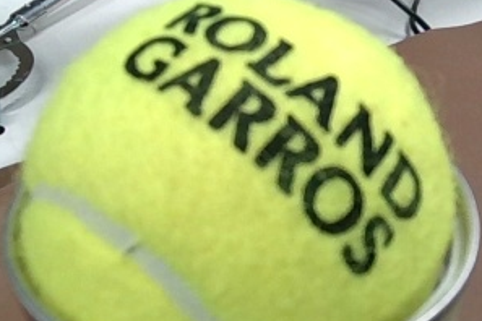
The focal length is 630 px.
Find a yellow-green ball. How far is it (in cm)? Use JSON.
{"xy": [237, 200], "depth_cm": 7.8}
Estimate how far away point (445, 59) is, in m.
0.58
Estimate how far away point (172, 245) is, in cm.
7.8
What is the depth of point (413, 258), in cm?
8.6
